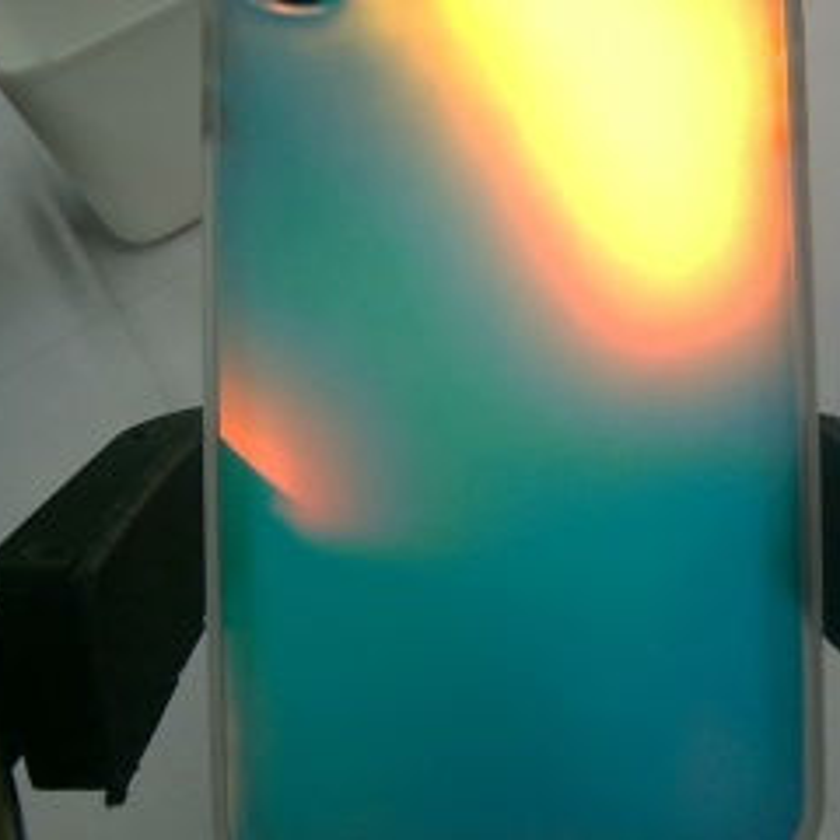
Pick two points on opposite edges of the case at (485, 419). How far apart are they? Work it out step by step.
Real span ≈ 6.5 cm
Opposite edges: (206, 422), (812, 417)
Span in the image = √((812 − 206)² + (422 − 417)²) = 606 px
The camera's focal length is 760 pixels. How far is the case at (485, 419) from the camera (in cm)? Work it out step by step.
Distance from the camera = focal length × real span ÷ span in the image = 760 × 6.5 ÷ 606 = 8.2 cm
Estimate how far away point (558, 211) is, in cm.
8.2
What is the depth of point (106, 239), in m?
0.36
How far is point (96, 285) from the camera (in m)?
0.35
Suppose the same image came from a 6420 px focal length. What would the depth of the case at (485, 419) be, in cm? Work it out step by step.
Distance from the camera = focal length × real span ÷ span in the image = 6420 × 6.5 ÷ 606 = 68.9 cm
